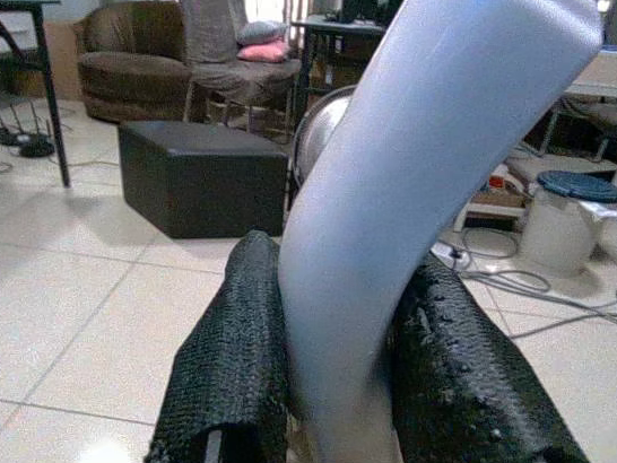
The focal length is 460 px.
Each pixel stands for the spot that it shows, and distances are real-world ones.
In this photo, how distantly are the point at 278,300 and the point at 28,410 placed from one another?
93.0cm

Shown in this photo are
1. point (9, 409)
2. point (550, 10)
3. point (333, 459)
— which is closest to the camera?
point (550, 10)

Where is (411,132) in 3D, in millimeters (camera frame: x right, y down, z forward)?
(14, -13, 63)

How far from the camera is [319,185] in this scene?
0.231 ft

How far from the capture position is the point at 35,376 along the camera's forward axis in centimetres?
86.5

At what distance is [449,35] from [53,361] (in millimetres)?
1032

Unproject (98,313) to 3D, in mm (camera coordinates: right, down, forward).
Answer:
(-484, 189, 1042)

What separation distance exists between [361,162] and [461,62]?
0.060ft

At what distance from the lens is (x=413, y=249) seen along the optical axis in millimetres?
66

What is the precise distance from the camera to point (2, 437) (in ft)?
2.47

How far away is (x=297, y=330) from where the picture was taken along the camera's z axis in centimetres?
7.2

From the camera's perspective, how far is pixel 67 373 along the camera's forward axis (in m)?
0.88

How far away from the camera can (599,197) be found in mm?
1298

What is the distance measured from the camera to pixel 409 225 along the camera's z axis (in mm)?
65

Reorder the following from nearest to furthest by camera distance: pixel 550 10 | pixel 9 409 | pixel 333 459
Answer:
pixel 550 10 < pixel 333 459 < pixel 9 409

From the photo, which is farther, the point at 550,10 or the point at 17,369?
the point at 17,369

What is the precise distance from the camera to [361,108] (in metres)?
0.07

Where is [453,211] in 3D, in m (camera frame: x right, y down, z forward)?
(0.021, -0.003, 0.067)

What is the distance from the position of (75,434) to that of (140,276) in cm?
48.0

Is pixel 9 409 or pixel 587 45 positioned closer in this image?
pixel 587 45

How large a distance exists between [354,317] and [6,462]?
2.905ft
